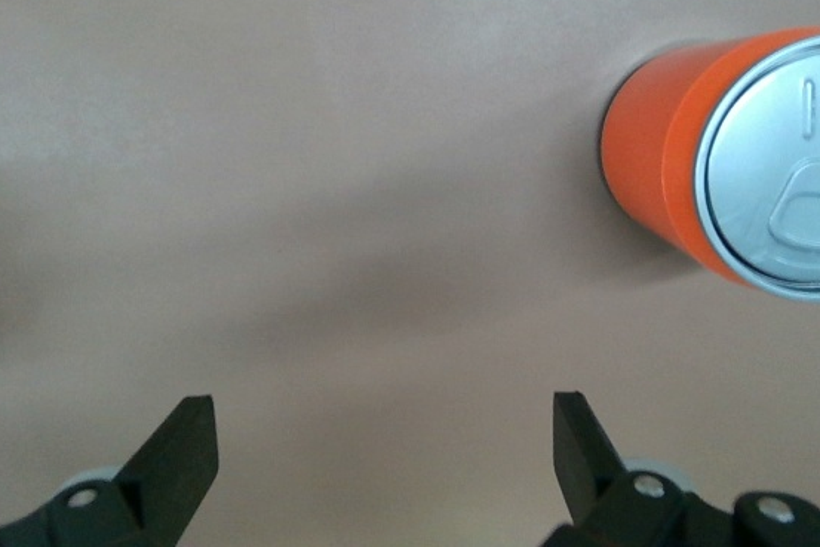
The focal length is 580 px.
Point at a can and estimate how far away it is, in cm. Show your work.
Position in the image: (748, 147)
Edge pixels: (747, 39), (747, 283)
Apparent span = 283 - 39 = 244 px
Physical span ≈ 15.7 cm
Depth = focal length · physical span / apparent span = 580 · 15.7 / 244 = 37.3 cm
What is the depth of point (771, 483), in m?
0.605
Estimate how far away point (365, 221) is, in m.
0.577
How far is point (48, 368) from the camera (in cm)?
62.8
